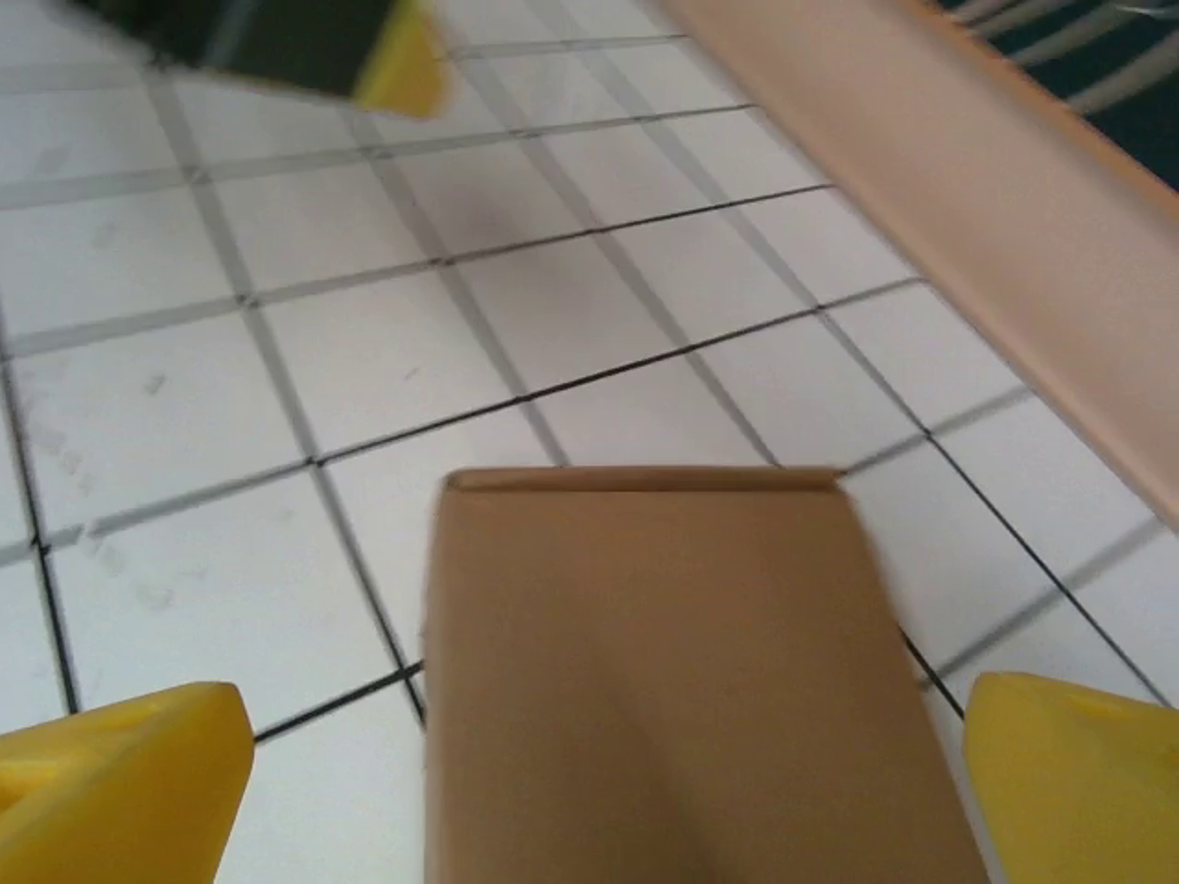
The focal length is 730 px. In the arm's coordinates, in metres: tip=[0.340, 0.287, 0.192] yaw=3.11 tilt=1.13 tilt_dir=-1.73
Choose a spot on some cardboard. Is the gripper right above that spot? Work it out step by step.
Cardboard: at (673, 691)
Where the gripper would land: (473, 869)
Error right in the image ≈ 0.060 m
Error up in the image ≈ 0.052 m
Image right, in the arm's axes = (cos(yaw), sin(yaw)) = (cos(3.11), sin(3.11)) = (-1.000, 0.032)
Image up, in the arm's axes = (-sin(yaw), cos(yaw)) = (-0.032, -1.000)
Move = error right * image right + error up * image up = 0.060 * (-1.000, 0.032) + 0.052 * (-0.032, -1.000) = (-0.062, -0.050) m
Target = tip + move = (0.340, 0.287) + (-0.062, -0.050) = (0.278, 0.237) m
Distance to move = sqrt((-0.062)^2 + (-0.050)^2) = 0.080 m
Lined up (within 0.02 m)? 0.080 >= 0.02, so no
